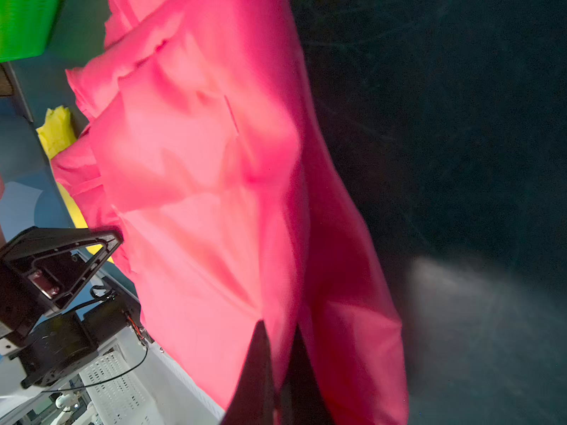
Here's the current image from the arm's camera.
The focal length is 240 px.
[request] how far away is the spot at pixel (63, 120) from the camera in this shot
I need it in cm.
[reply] 29.1 cm
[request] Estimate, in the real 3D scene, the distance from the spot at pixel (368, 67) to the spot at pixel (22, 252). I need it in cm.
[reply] 27.3 cm
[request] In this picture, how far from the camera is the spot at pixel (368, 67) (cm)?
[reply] 9.2 cm
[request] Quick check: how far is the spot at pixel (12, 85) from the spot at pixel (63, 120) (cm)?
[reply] 28.9 cm
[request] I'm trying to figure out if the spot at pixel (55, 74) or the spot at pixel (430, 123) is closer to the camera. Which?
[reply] the spot at pixel (430, 123)
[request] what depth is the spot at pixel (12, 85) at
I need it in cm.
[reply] 41.4 cm
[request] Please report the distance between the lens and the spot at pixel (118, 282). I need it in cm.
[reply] 42.6 cm
